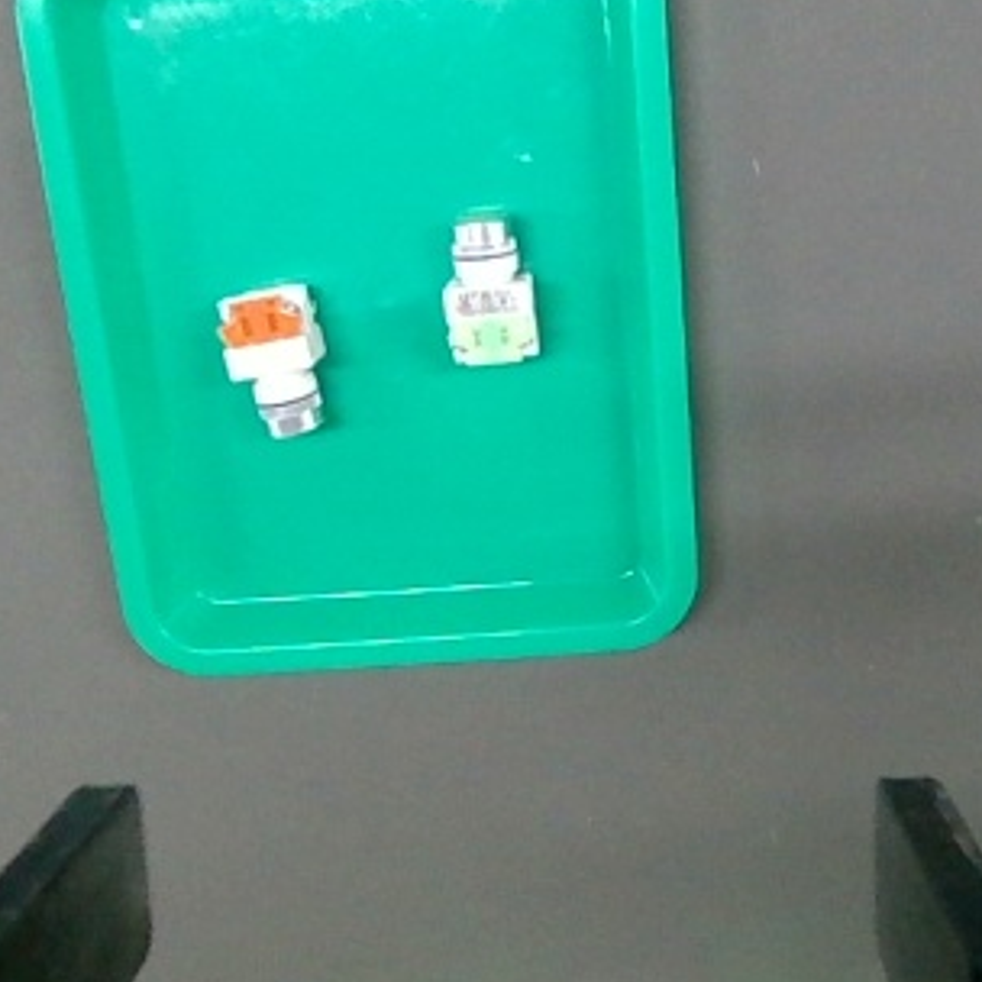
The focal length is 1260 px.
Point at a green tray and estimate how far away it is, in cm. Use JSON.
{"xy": [279, 95], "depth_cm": 53.9}
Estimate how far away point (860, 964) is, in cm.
65.0
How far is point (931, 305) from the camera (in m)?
0.56
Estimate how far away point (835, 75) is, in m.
0.54
